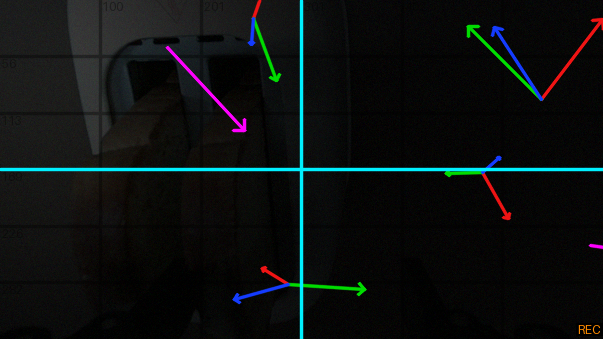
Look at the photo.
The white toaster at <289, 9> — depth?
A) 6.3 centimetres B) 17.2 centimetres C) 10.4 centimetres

B

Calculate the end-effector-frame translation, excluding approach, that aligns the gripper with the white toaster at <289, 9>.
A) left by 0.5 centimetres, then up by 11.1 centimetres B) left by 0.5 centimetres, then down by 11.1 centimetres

A

